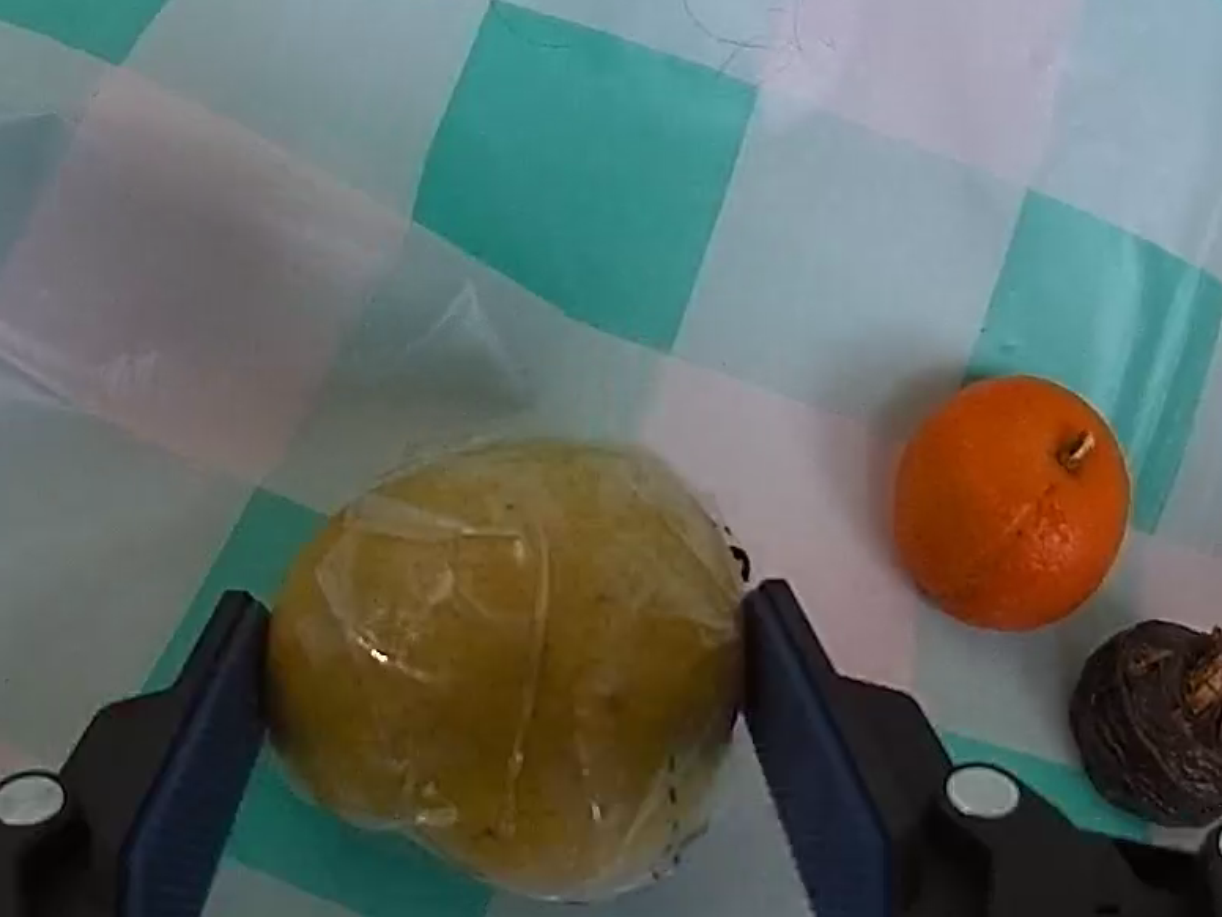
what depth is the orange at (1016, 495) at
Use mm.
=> 141
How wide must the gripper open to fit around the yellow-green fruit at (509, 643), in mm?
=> 54
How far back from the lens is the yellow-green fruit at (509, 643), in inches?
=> 3.9
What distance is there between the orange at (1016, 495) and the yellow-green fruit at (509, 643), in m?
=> 0.092
